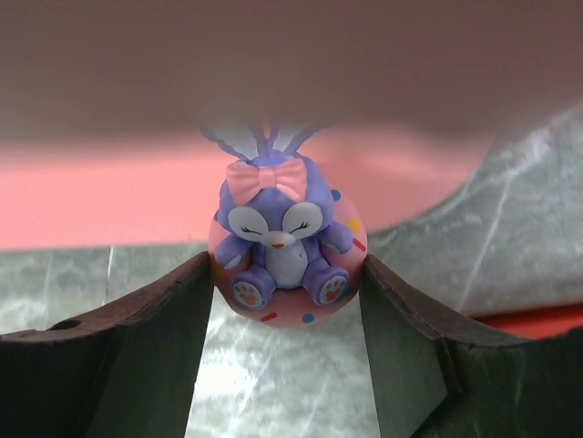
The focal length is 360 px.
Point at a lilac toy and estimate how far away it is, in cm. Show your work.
Location: (276, 209)
Opposite edges: (218, 221), (333, 209)
Size in pixels = √((333 − 218)² + (221 − 209)²) = 116 px
Physical size ≈ 3.5 cm
Distance from the camera = focal length × physical size / size in pixels = 360 × 3.5 / 116 = 10.9 cm
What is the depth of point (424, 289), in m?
0.19
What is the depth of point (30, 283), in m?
0.20
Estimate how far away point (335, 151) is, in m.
0.17
